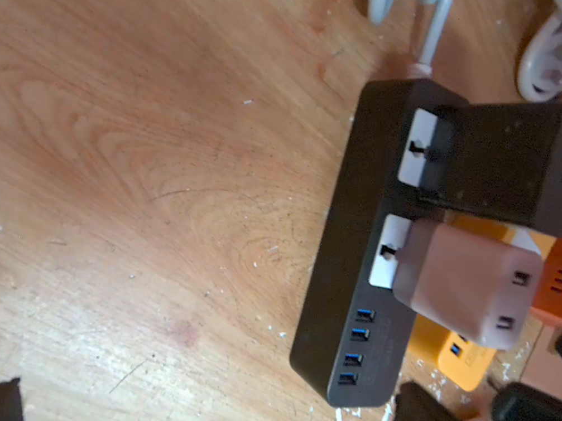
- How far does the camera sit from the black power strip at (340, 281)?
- 20.5 cm
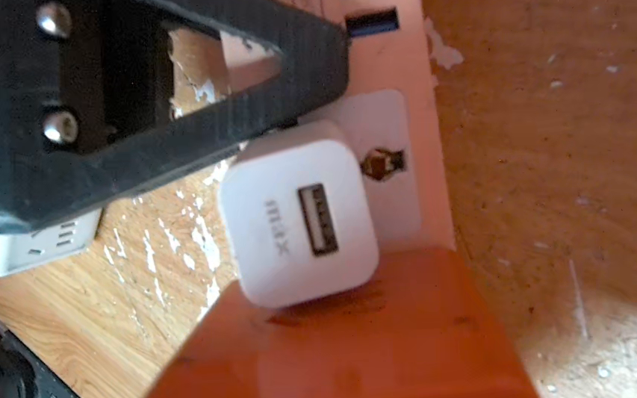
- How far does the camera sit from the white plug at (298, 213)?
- 9.7 cm
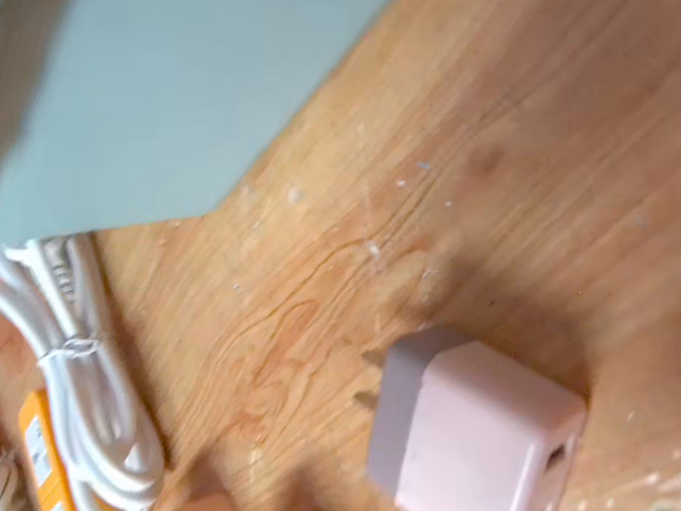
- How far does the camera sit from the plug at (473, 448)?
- 12.7 cm
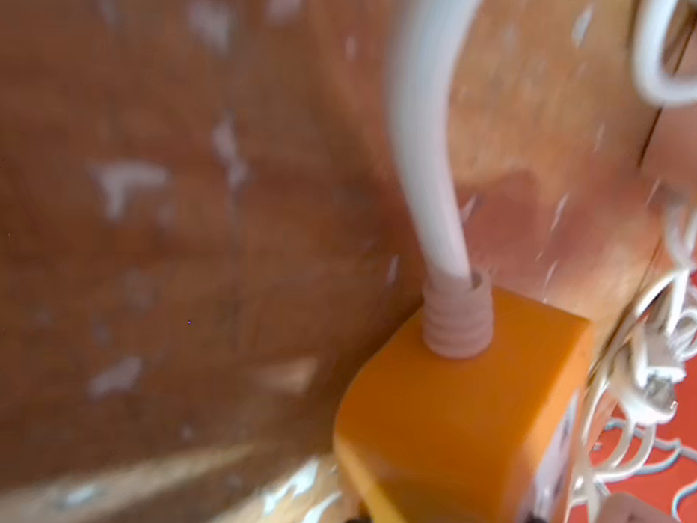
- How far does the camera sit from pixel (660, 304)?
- 30.6 cm
